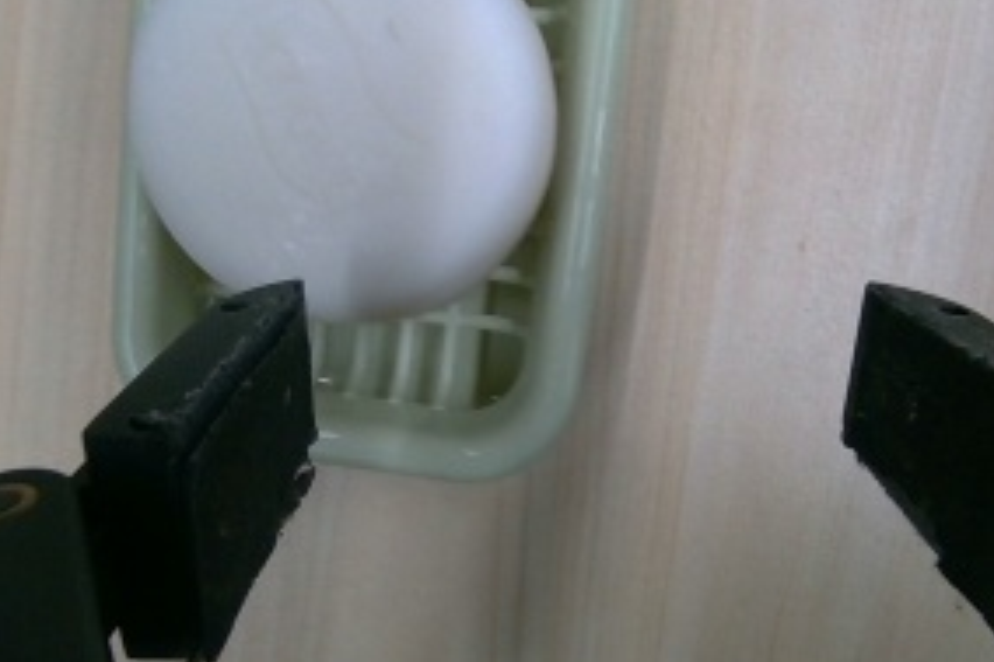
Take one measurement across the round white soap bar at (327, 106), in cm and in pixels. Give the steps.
Real size ≈ 6.3 cm
Opposite edges: (131, 106), (554, 106)
Size in pixels = 554 - 131 = 423 px
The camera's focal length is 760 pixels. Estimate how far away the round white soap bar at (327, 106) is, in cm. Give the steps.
Depth = focal length * real size / size in pixels = 760 * 6.3 / 423 = 11.3 cm
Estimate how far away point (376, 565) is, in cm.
17.1
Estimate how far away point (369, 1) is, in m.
0.108
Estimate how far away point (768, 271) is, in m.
0.160
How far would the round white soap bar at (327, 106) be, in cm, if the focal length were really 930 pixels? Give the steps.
Depth = focal length * real size / size in pixels = 930 * 6.3 / 423 = 13.9 cm
